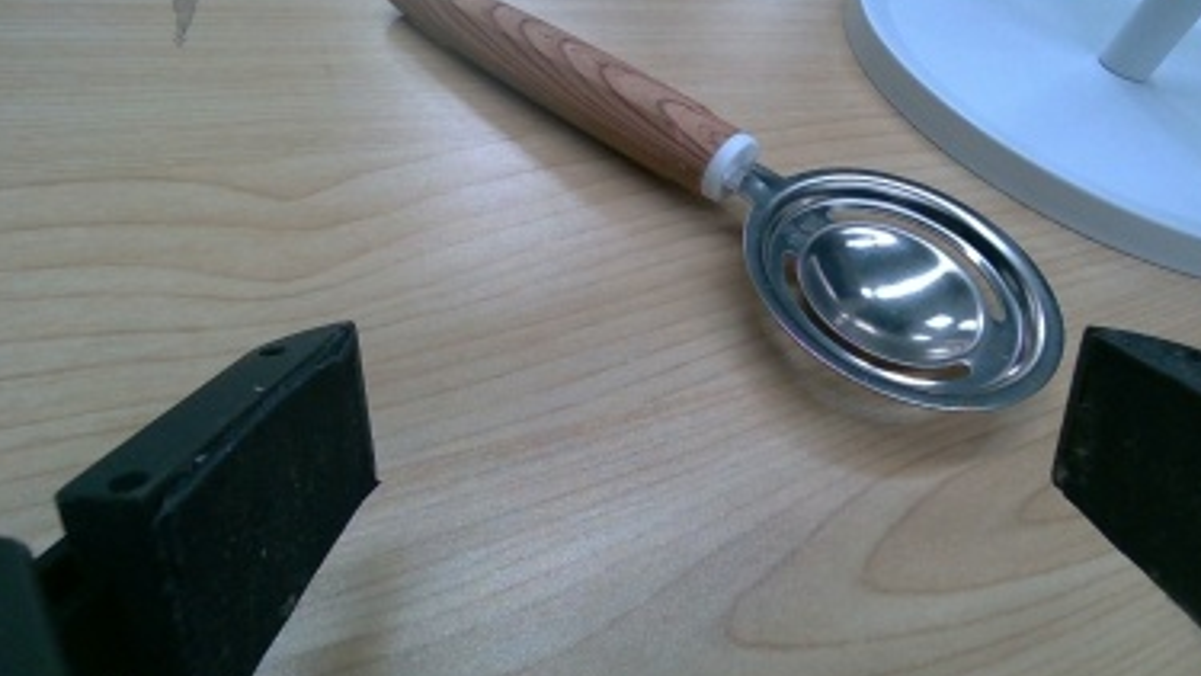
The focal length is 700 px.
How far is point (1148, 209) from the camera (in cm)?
19.5
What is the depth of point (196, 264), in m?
0.137
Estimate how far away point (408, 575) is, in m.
0.107
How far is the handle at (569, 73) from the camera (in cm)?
18.0
